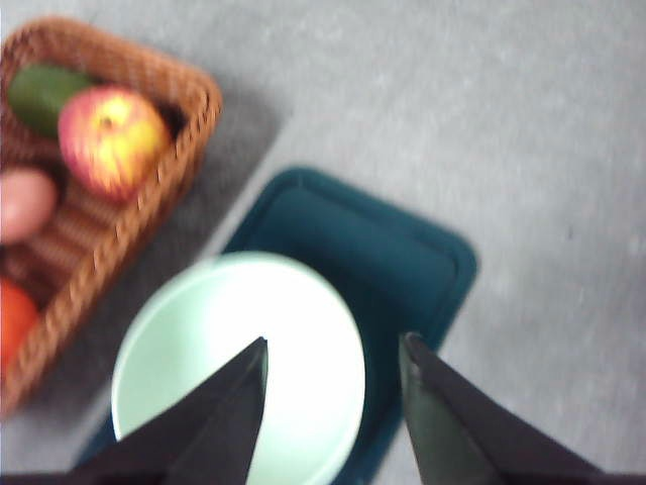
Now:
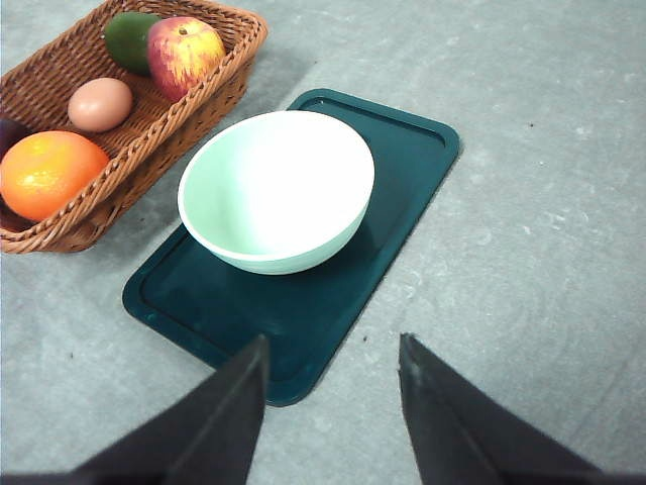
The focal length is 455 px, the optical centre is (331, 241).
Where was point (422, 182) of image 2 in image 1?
[428, 328]
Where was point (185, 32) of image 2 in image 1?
[109, 124]
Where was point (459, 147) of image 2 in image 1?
[476, 271]
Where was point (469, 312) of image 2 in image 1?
out of view
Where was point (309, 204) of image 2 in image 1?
[286, 369]
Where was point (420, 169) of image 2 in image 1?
[425, 305]
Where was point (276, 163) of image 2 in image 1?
[240, 320]
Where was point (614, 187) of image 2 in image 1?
out of view
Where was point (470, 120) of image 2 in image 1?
[491, 223]
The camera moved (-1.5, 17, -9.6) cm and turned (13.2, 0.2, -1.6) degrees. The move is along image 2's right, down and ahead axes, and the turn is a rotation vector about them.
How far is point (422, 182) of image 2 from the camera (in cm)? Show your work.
Match in image 1: (428, 328)
Lens distortion: small
With the camera's turn undone = (428, 328) rotated by (-13.2, -0.2, 1.6) degrees = (429, 447)
Disparity in y = 447 - 182 = 265 px
Pixels from centre = 447 - 241 = 206 px
Depth = (focal length · move down - pixels from centre · move ahead) / disparity = (455 · 17 - 206 · (-9.6)) / 265 = (7735 - (-1977.6)) / 265 = 9712.6 / 265 = 36.7 cm
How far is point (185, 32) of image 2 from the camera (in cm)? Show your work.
Match in image 1: (109, 124)
Lens distortion: small
With the camera's turn undone = (109, 124) rotated by (-13.2, -0.2, 1.6) degrees = (116, 225)
Disparity in y = 225 - 32 = 193 px
Pixels from centre = 225 - 241 = -16 px
Depth = (focal length · move down - pixels from centre · move ahead) / disparity = (455 · 17 - (-16) · (-9.6)) / 193 = (7735 - 153.6) / 193 = 7581.4 / 193 = 39.3 cm
